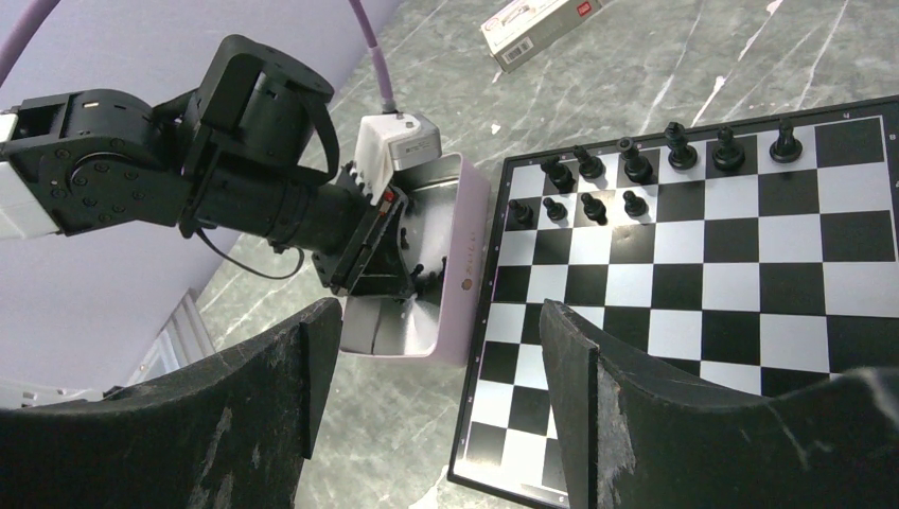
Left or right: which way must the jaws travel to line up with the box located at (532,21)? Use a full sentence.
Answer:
Horizontally, the box located at (532,21) is offset from the gripper to the right.
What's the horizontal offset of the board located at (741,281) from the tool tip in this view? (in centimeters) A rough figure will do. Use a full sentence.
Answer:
The TCP must translate sideways to align with the board located at (741,281), by 18 centimeters to the right.
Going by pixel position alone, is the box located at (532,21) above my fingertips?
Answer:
Yes.
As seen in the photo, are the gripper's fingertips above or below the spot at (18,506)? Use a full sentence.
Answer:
The gripper's fingertips appear above the spot at (18,506) in the photo.
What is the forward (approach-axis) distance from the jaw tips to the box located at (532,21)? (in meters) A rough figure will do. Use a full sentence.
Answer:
The forward distance from the fingertips along the gripper's pointing direction to the box located at (532,21) is 0.39 meters.
